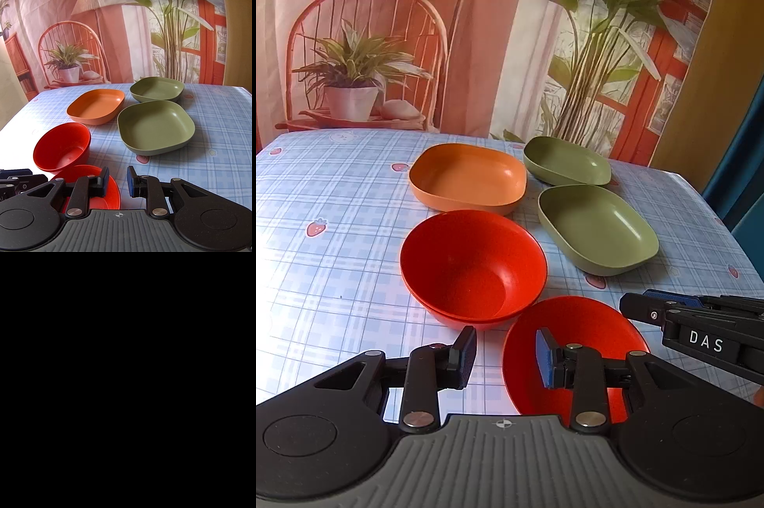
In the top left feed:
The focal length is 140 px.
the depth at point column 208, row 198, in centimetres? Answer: Approx. 6.0 centimetres.
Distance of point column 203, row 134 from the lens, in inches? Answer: Approx. 10.9 inches.
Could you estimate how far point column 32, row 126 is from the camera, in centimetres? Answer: Approx. 40.7 centimetres.
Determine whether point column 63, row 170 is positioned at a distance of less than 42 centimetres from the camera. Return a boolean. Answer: True
